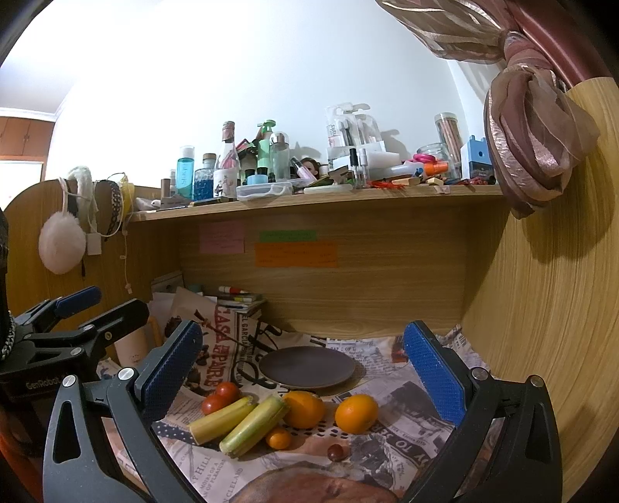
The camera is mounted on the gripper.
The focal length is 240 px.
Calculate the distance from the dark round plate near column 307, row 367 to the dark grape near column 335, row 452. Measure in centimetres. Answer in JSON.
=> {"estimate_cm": 25}
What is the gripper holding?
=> Nothing
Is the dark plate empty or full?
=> The dark plate is empty.
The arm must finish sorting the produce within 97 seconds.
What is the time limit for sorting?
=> 97 seconds
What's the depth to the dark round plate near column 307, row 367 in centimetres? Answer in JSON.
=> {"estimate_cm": 47}
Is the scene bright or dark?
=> Bright
